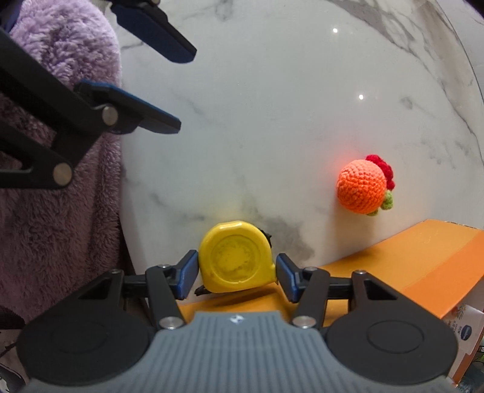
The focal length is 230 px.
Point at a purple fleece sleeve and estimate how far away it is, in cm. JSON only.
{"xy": [55, 237], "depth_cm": 10.9}
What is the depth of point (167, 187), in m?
0.172
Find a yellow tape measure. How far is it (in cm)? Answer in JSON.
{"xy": [236, 257], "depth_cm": 13.2}
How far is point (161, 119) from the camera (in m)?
0.092
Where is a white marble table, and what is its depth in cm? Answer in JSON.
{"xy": [273, 105], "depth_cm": 17.0}
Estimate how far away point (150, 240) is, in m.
0.175
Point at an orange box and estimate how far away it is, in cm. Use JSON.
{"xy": [423, 260], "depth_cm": 12.4}
